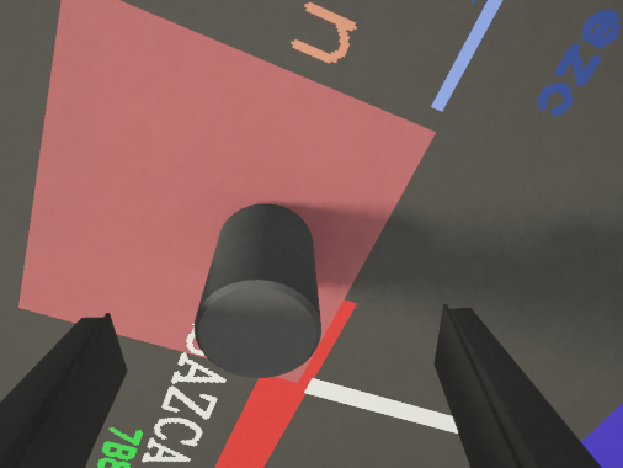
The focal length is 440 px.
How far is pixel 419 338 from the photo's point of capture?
0.157m

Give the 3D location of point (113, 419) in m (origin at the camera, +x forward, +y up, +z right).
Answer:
(0.170, -0.072, -0.077)

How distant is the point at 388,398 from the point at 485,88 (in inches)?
4.63

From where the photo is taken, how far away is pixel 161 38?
0.105 m

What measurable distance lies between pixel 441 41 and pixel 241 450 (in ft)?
0.551

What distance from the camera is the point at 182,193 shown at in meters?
0.126

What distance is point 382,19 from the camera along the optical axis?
106 mm

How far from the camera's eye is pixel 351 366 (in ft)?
0.532

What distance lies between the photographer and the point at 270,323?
0.098 metres

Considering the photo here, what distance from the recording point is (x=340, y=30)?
10.6cm

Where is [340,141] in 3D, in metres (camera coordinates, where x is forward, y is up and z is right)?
(0.120, 0.026, 0.008)

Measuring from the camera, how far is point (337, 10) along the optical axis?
10.4 cm
